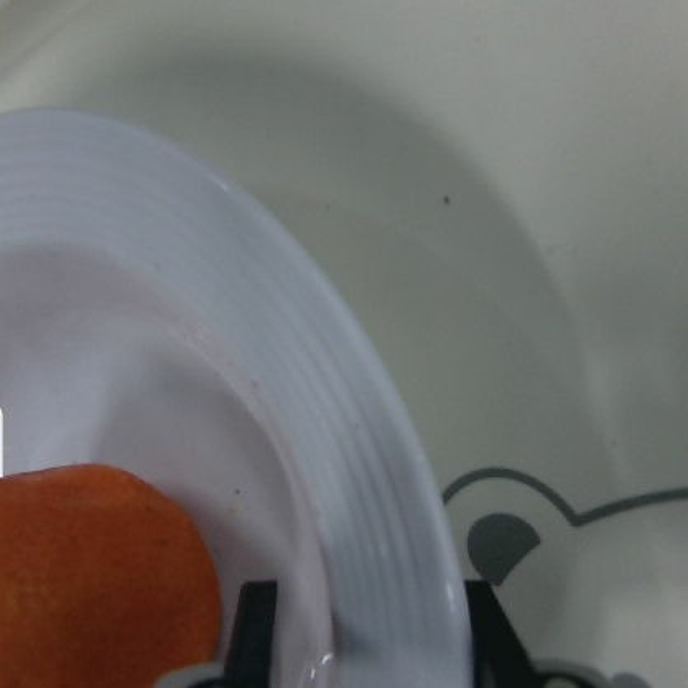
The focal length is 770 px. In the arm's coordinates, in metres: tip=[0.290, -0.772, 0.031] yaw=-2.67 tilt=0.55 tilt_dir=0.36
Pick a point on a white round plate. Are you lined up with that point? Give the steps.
White round plate: pixel (69, 295)
Going straight down, the gripper lands at: (362, 627)
Offset right in the image ~ -0.077 m
Offset up in the image ~ 0.072 m
Image right, in the arm's axes = (cos(yaw), sin(yaw)) = (cos(-2.67), sin(-2.67)) = (-0.891, -0.454)
Image up, in the arm's axes = (-sin(yaw), cos(yaw)) = (0.454, -0.891)
Move = offset right * image right + offset up * image up = -0.077 * (-0.891, -0.454) + 0.072 * (0.454, -0.891) = (0.101, -0.029) m
New position = tip + move = (0.290, -0.772) + (0.101, -0.029) = (0.391, -0.801) m
Distance to move = sqrt(0.101**2 + (-0.029)**2) = 0.105 m
Lined up (within 0.02 m)? 0.105 >= 0.02, so no
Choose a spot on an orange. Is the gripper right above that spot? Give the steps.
Orange: pixel (45, 590)
Going straight down, the gripper lands at: (362, 627)
Offset right in the image ~ -0.050 m
Offset up in the image ~ 0.012 m
Image right, in the arm's axes = (cos(yaw), sin(yaw)) = (cos(-2.67), sin(-2.67)) = (-0.891, -0.454)
Image up, in the arm's axes = (-sin(yaw), cos(yaw)) = (0.454, -0.891)
Move = offset right * image right + offset up * image up = -0.050 * (-0.891, -0.454) + 0.012 * (0.454, -0.891) = (0.050, 0.012) m
New position = tip + move = (0.290, -0.772) + (0.050, 0.012) = (0.340, -0.760) m
Distance to move = sqrt(0.050**2 + 0.012**2) = 0.051 m
Lined up (within 0.02 m)? 0.051 >= 0.02, so no
